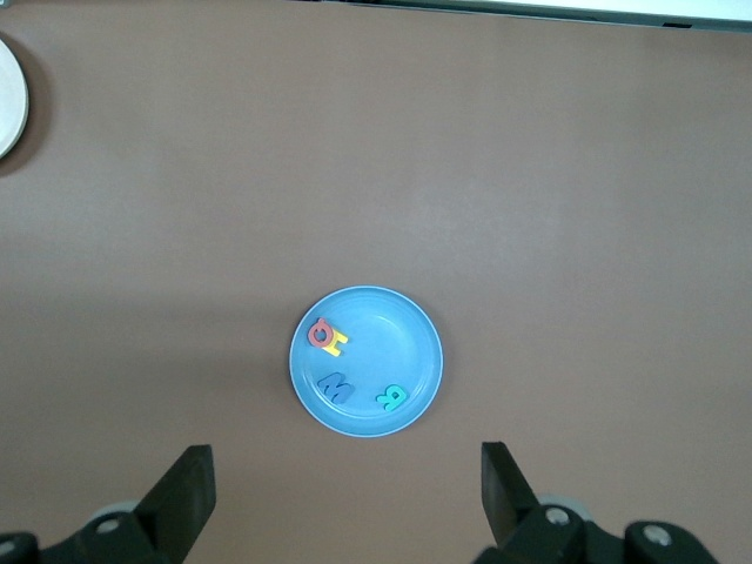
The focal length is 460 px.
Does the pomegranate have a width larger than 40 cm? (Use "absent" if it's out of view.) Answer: absent
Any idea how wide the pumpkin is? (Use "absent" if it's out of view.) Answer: absent
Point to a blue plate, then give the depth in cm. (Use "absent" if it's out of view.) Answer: (405,335), 60 cm
